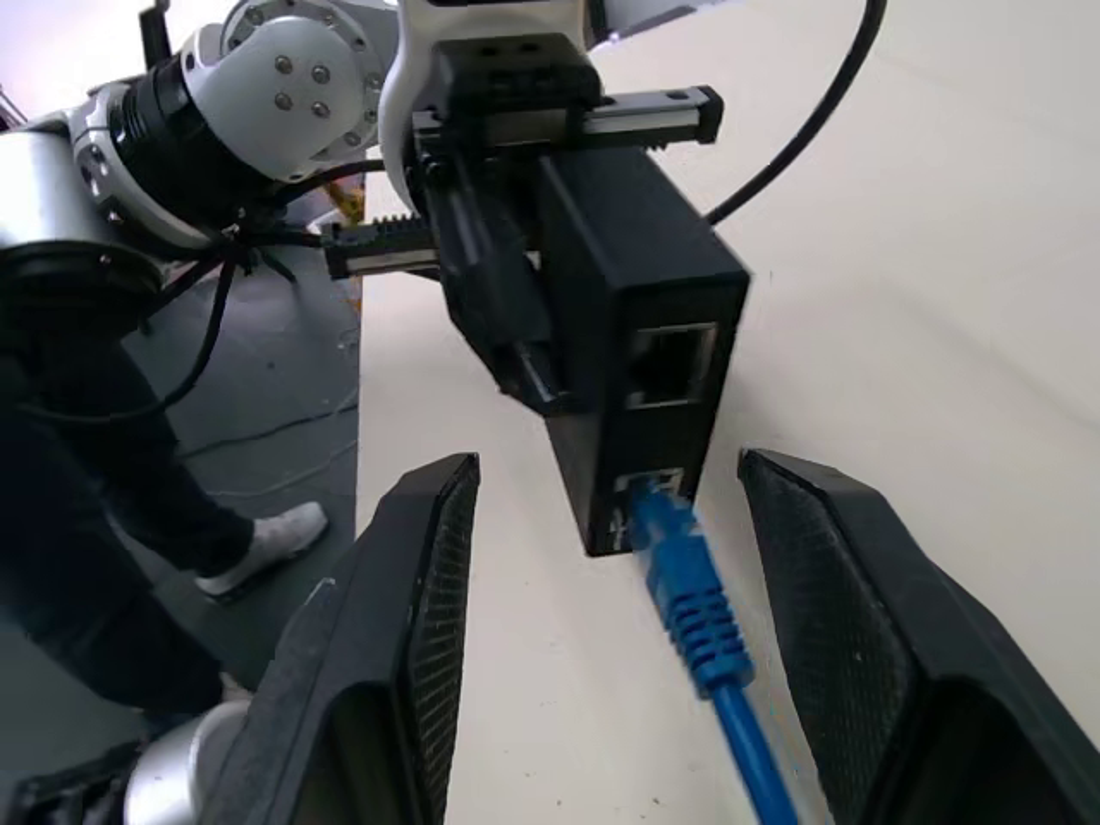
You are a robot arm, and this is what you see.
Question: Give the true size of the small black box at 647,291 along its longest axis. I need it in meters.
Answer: 0.059 m.

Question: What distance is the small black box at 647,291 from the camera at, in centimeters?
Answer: 9.6 cm.

